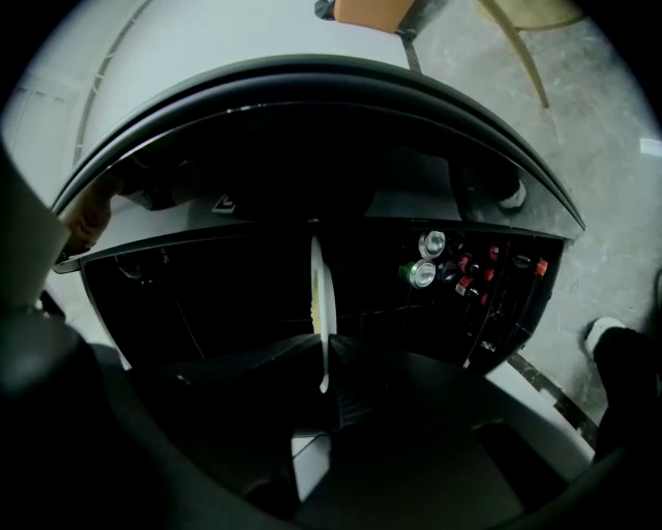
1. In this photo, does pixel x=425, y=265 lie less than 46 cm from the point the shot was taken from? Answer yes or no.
yes
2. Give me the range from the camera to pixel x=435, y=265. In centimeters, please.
Close to 28.0 cm.
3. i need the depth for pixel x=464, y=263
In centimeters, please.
Close to 33.2 cm.
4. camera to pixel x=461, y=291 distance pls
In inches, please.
13.5 in, roughly.
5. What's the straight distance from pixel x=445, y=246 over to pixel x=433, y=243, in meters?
It's about 0.048 m.
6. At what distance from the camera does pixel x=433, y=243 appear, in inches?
The camera is 9.4 in from pixel x=433, y=243.
